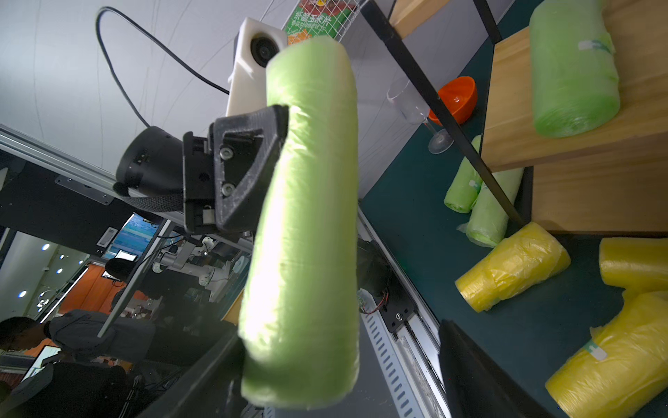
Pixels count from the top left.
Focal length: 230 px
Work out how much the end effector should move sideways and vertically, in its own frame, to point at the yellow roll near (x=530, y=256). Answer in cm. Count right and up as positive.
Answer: (23.7, -9.7)
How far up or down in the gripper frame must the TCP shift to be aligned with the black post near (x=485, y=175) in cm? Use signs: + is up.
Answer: 0.1
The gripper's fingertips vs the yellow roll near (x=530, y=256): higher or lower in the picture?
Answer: lower
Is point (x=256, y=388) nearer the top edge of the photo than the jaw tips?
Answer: no
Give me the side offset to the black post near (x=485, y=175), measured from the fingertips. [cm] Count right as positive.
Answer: 15.8
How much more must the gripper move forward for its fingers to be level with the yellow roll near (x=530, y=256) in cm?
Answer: 17.6
